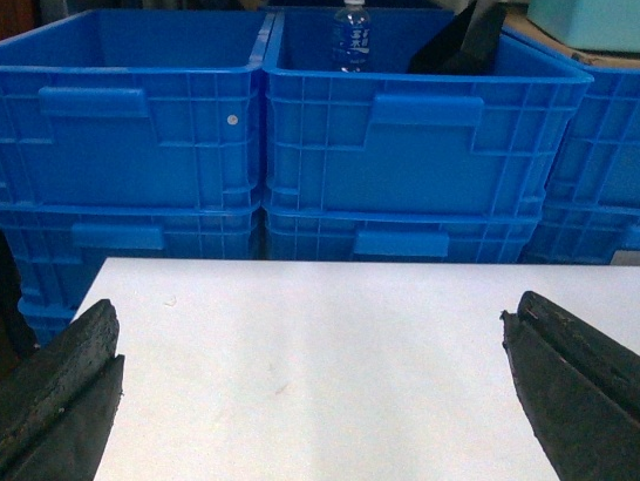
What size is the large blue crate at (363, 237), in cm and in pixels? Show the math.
Real size: about 29.5 cm
Endpoints: (266, 233), (524, 244)
Size in the image = sqrt((524 - 266)^2 + (244 - 233)^2) = 258 px
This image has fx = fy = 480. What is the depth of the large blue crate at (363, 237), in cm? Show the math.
Depth = focal length * real size / size in the image = 480 * 29.5 / 258 = 54.9 cm
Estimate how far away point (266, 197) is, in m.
0.533
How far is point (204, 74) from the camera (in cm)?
44.3
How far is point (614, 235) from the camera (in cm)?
55.9
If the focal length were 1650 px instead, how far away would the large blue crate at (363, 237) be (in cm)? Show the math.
Depth = focal length * real size / size in the image = 1650 * 29.5 / 258 = 188.7 cm
